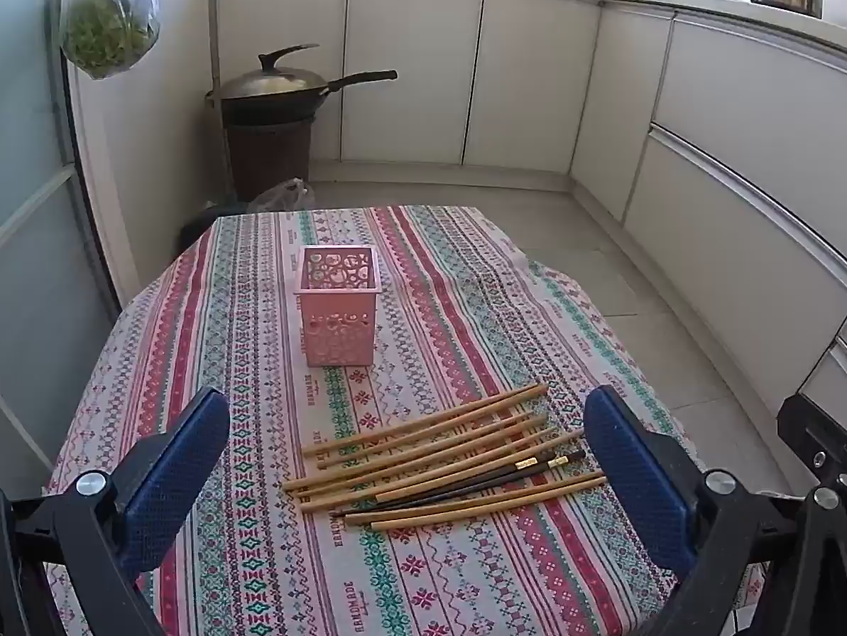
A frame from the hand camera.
Camera-to-pink lattice holder range (centimetres)? Answer in a sentence.
Answer:
The pink lattice holder appears at a camera distance of 40.7 cm.
Not the length, the width: how wide is the pink lattice holder (centimetres)? Answer in a sentence.
Answer:
Width-wise, the pink lattice holder comes in at 6.9 cm.
What's your best estimate of how long the pink lattice holder is (centimetres)? Answer in a sentence.
Answer:
Measured along its longest side, the pink lattice holder is about 12.0 cm.
